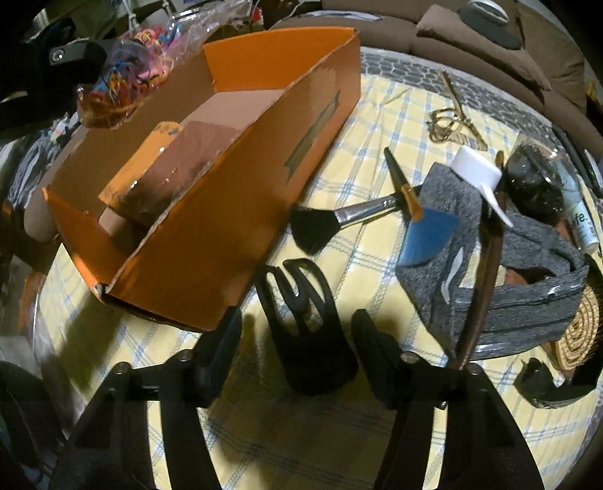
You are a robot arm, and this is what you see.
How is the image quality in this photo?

Slightly soft and grainy, with wide-angle distortion

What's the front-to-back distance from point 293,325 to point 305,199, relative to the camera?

4.0 centimeters.

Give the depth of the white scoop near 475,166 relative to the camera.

12.8 centimeters.

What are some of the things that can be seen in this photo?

There is an open orange box, a black claw-like hair clip, brushes, a grey cloth item, a white scoop-like object and a clear plastic bag of colourful items, with a sofa behind.

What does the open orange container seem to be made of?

It seems to be made of cardboard.

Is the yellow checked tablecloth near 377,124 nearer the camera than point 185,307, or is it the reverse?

Point 185,307.

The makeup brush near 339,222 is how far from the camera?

14.9 centimeters.

